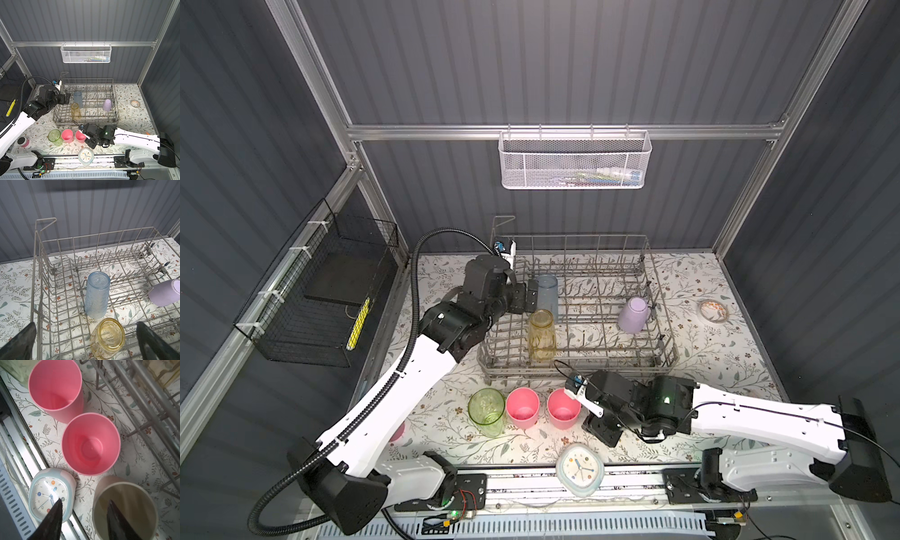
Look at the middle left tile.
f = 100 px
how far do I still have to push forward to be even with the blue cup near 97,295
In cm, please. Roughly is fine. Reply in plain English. Along where the gripper points, the separation between its tips and the blue cup near 97,295 is 16 centimetres.
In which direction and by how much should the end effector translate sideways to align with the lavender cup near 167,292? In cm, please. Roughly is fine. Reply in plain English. The side offset from the fingertips to the lavender cup near 167,292 works out to 27 centimetres to the right.
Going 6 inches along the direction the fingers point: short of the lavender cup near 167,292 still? Yes
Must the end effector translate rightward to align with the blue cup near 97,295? Yes
